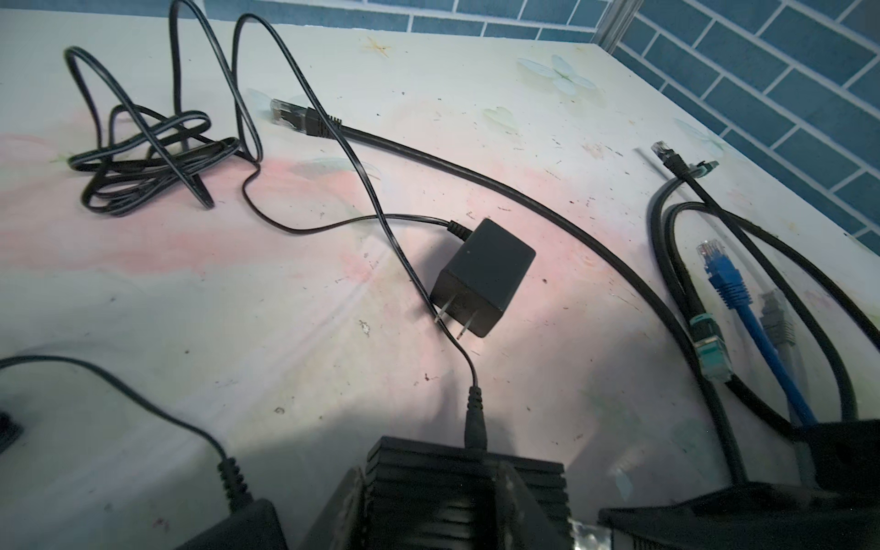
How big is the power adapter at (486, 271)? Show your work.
Physical size: about 5.5 cm
Edges: (453, 318), (512, 235)
Size in pixels = sqrt((512 - 453)^2 + (318 - 235)^2) = 102 px
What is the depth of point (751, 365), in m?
0.219
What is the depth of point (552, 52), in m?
0.473
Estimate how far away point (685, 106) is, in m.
0.546
